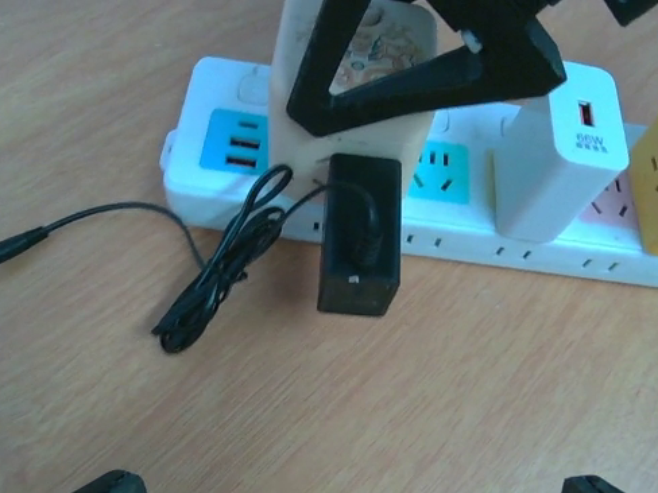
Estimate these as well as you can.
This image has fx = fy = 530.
need width of the white charger at (562, 151)
approx. 0.044 m

Estimate the physical length of the small black adapter from the picture.
approx. 0.056 m

If you measured straight from the small black adapter at (356, 287) to the white charger at (562, 151) with a ruler, what would you get?
approx. 0.086 m

Estimate how far from the lens the white charger at (562, 151) is.
approx. 0.183 m

For a 0.012 m opening, is the small black adapter narrow enough? True or false?
false

